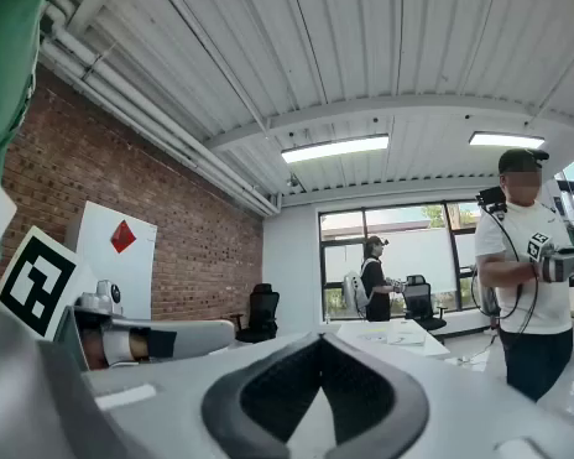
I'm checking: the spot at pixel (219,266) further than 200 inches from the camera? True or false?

False.

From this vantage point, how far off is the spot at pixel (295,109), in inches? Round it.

About 72 inches.

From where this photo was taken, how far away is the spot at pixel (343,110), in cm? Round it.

About 159 centimetres.

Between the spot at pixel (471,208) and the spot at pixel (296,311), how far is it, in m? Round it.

About 4.03 metres.

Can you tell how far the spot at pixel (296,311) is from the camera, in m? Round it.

About 3.21 metres.

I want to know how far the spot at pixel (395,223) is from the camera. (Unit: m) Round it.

About 3.15 metres.

